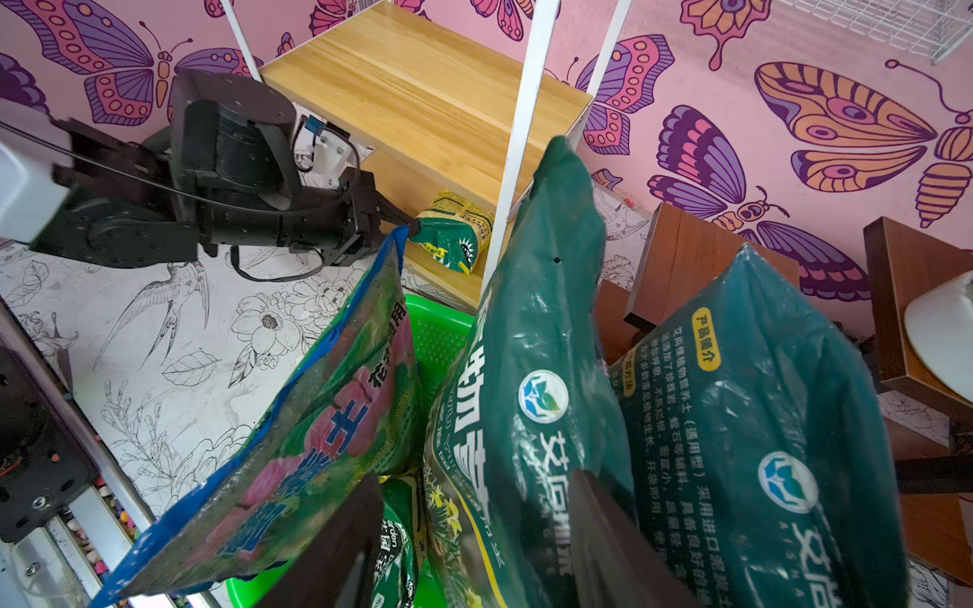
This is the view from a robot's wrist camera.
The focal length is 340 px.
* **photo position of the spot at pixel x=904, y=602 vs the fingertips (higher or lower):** lower
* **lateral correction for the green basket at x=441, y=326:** left by 4.3 cm
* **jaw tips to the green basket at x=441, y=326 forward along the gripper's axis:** 26.2 cm
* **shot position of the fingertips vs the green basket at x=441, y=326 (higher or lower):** lower
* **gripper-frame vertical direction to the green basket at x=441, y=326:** down
